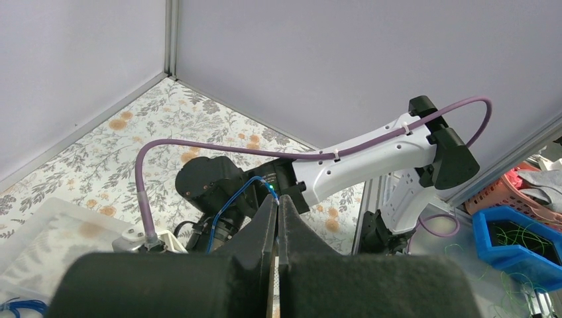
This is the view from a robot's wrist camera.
| deeper object, the point at <273, 242> vs the point at <92, 207> | The point at <92, 207> |
| range to the point at <499, 120> | 73.5 centimetres |
| the point at <539, 20> depth | 58.1 centimetres |
| range the point at <499, 120> to the point at <539, 20> | 24.1 centimetres |
| depth of the point at <144, 20> | 74.4 centimetres |
| depth at the point at <46, 163> | 60.5 centimetres |
| the point at <262, 65> distance from viewpoint | 84.9 centimetres |
